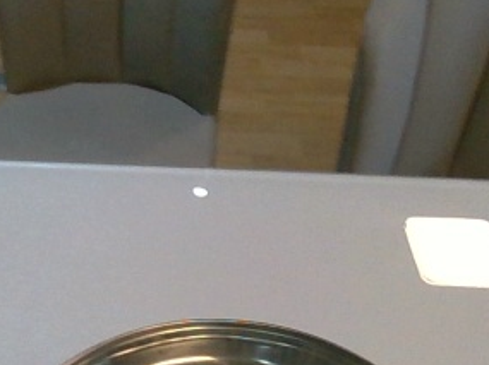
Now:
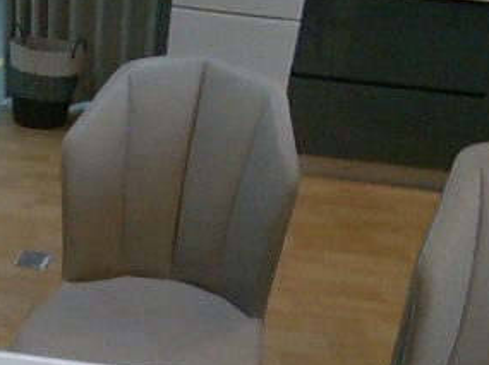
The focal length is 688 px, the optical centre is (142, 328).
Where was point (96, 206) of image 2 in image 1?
[31, 4]
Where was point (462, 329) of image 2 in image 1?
[415, 102]
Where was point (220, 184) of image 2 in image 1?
out of view
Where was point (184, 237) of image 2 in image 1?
[130, 32]
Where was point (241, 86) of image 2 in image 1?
out of view
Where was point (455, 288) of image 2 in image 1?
[405, 56]
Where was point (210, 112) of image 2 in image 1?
out of view
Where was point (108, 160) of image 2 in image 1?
out of view
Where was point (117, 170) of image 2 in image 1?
out of view
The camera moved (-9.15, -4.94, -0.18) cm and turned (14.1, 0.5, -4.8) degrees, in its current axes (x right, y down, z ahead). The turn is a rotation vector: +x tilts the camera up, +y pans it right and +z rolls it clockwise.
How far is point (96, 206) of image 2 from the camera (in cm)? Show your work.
Match in image 1: (31, 4)
Lens distortion: small
Corrected for the turn = (31, 4) rotated by (-14.1, -0.5, 4.8) degrees = (52, 185)
Shift in x = 52 - 96 = -44 px
Pixels from centre = 52 - 142 = -90 px
Depth = (focal length × move right - pixels from centre × move ahead) / shift = (688 × (-9.15) - (-90) × (-0.18)) / (-44) = (-6295.2 - 16.2) / (-44) = -6311.4 / (-44) = 143.4 cm
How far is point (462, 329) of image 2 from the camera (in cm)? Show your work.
Match in image 1: (415, 102)
Lens distortion: small
Corrected for the turn = (415, 102) rotated by (-14.1, -0.5, 4.8) degrees = (406, 301)
Shift in x = 406 - 462 = -56 px
Pixels from centre = 406 - 142 = 264 px
Depth = (focal length × move right - pixels from centre × move ahead) / shift = (688 × (-9.15) - 264 × (-0.18)) / (-56) = (-6295.2 - (-47.52)) / (-56) = -6247.68 / (-56) = 111.6 cm
